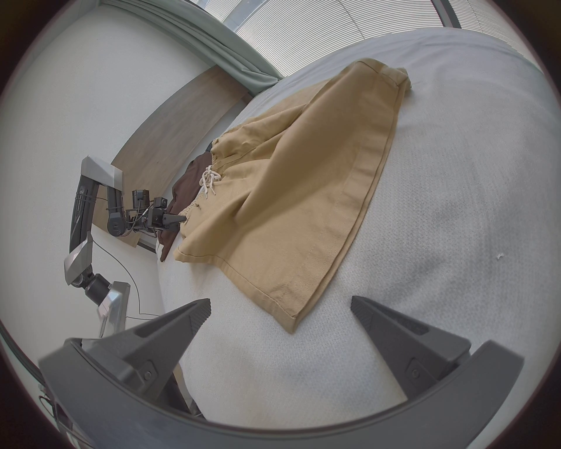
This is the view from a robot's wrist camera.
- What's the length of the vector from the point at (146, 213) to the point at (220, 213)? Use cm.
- 33.9 cm
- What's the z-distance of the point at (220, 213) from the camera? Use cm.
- 16.4 cm
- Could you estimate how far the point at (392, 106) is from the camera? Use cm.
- 9.5 cm
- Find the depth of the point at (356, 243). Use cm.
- 8.6 cm
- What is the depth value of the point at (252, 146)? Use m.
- 0.246 m
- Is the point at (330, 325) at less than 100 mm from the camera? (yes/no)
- yes
